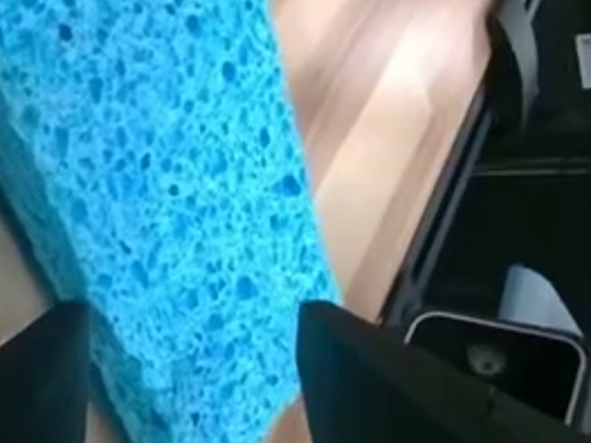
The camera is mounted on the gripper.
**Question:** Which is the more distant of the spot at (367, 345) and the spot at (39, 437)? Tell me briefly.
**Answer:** The spot at (367, 345).

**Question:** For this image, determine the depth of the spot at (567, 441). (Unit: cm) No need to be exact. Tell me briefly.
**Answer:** 7 centimeters.

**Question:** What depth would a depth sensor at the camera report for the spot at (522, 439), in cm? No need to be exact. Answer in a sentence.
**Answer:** That's 7 centimeters.

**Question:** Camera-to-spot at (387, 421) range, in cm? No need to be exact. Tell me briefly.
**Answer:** Approximately 8 centimeters.

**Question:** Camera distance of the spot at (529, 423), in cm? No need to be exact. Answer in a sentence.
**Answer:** It's 7 centimeters away.

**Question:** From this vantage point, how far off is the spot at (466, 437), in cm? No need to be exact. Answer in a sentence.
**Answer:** It's 7 centimeters away.

